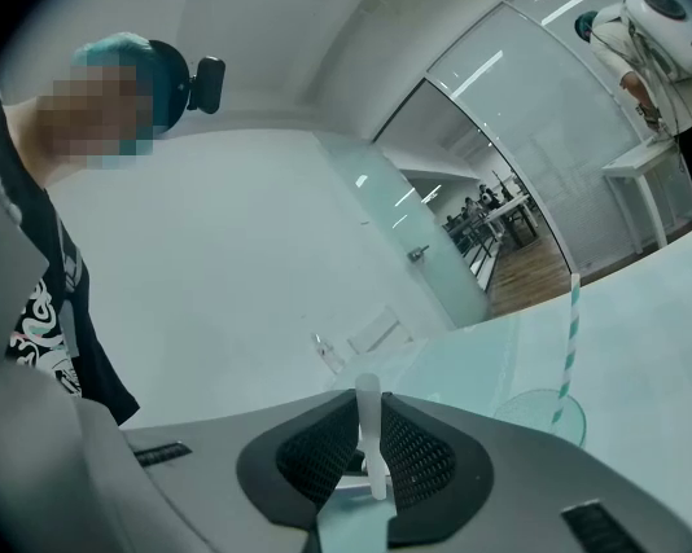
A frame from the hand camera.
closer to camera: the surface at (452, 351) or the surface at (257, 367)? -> surface at (452, 351)
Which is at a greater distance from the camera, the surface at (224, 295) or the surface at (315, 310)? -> surface at (315, 310)
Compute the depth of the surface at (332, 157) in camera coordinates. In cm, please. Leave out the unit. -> 150.5
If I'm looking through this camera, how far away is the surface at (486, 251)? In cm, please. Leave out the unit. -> 292.3
